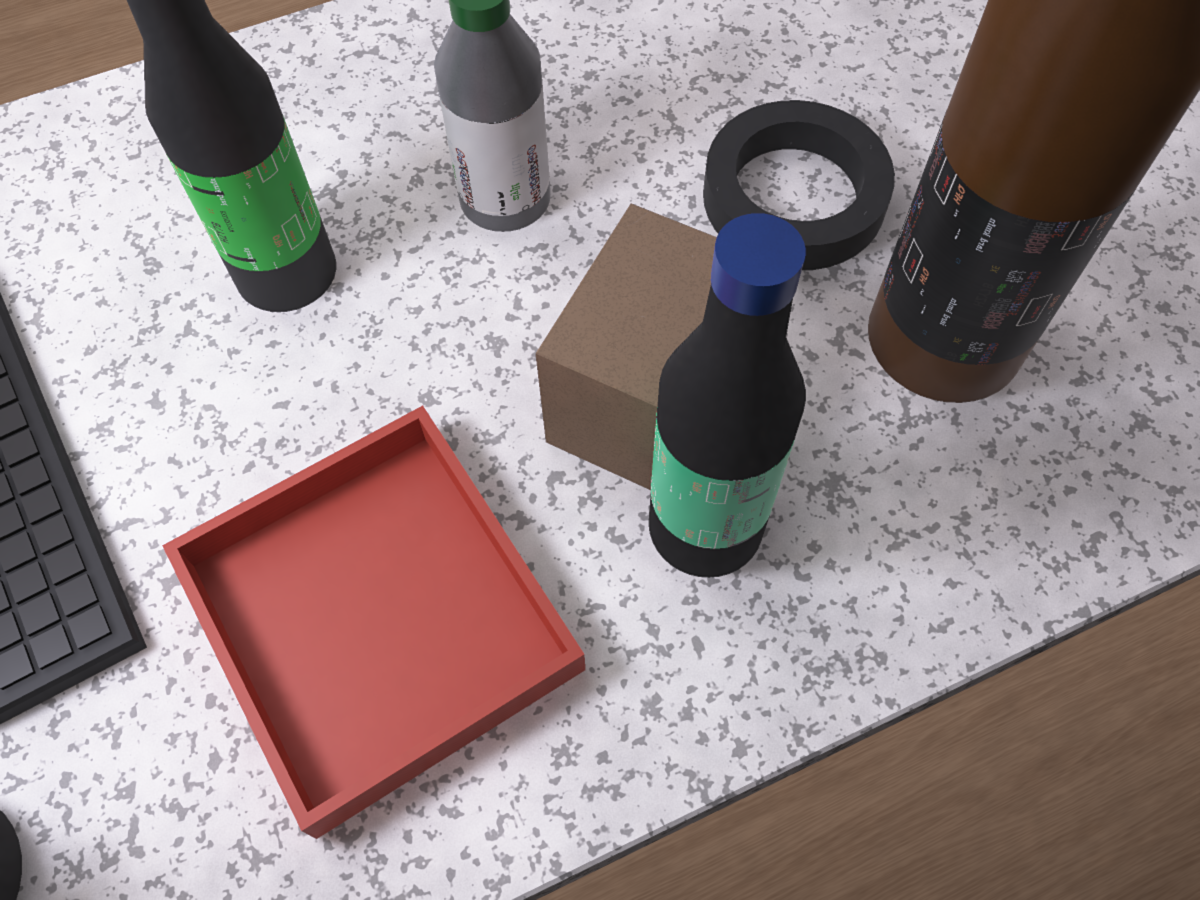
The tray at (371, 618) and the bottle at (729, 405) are 231 millimetres apart.
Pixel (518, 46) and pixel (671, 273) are 145 millimetres apart.
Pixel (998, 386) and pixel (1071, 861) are 1004 millimetres apart.
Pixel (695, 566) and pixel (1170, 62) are 294 millimetres apart.
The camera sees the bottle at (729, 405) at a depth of 411 millimetres.
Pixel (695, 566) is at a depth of 540 millimetres.
